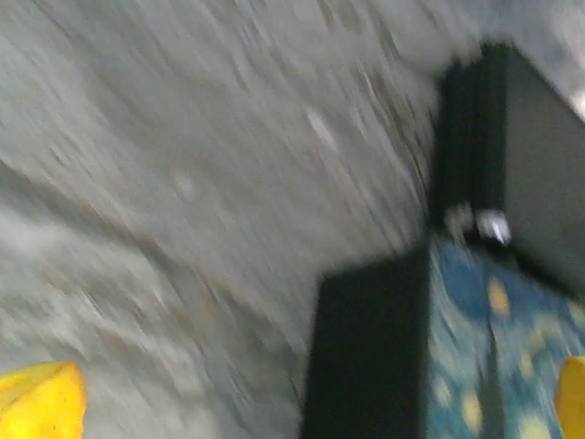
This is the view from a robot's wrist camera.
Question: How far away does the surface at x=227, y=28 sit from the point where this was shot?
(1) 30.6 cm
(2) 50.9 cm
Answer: 1

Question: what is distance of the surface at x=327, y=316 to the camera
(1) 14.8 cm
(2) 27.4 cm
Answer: 2

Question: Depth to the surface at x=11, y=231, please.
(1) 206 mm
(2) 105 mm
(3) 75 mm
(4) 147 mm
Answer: 1

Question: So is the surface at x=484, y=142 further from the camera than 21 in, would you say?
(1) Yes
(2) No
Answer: 2

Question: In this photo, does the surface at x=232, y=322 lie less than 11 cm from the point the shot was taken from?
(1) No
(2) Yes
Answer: 1

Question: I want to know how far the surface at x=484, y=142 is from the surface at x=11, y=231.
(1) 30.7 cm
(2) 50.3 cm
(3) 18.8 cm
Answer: 1

